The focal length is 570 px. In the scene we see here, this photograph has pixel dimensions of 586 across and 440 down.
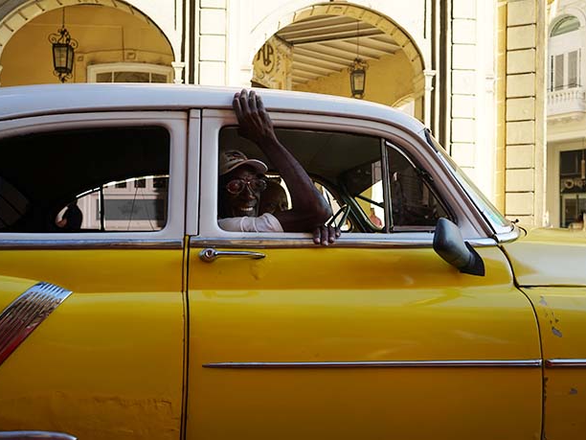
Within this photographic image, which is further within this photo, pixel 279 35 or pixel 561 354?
pixel 279 35

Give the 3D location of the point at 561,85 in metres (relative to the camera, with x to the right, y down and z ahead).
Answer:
(11.40, -5.69, 24.40)

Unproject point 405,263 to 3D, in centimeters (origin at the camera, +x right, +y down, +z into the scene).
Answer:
(38, 15, 195)

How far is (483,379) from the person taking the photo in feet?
5.65

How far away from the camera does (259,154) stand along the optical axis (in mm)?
2356

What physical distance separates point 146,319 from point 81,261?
1.06 ft

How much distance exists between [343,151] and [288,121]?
0.49 meters

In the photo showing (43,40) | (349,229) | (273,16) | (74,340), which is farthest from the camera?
(43,40)

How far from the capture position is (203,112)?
77.1 inches

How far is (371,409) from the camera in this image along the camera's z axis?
1697mm

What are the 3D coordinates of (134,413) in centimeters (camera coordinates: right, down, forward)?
(-46, 56, 166)

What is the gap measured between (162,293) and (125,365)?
0.26 meters

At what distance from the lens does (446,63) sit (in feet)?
27.1

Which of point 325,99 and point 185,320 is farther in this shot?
point 325,99

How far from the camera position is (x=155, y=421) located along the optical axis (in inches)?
65.4

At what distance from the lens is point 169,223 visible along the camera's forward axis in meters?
1.91

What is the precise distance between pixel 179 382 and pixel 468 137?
24.1 feet

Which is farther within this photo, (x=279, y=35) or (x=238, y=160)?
(x=279, y=35)

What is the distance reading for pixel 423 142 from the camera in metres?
2.05

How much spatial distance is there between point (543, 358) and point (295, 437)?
79 cm

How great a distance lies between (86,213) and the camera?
2.36 meters

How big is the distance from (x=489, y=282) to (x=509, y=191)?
24.0 feet

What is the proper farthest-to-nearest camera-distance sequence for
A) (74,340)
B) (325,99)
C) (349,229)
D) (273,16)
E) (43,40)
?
(43,40) → (273,16) → (349,229) → (325,99) → (74,340)
